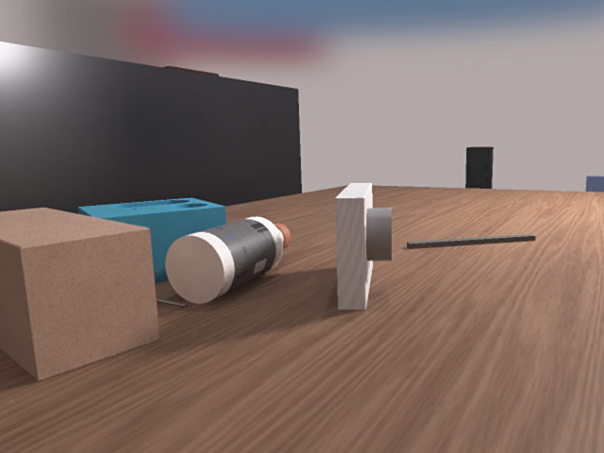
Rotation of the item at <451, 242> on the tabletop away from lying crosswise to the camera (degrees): 7
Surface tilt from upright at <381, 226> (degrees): 29
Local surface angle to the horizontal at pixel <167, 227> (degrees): 90
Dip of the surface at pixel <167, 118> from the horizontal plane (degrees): 90
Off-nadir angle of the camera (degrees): 80
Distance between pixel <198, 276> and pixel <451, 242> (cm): 33
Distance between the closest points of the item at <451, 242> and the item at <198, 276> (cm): 15
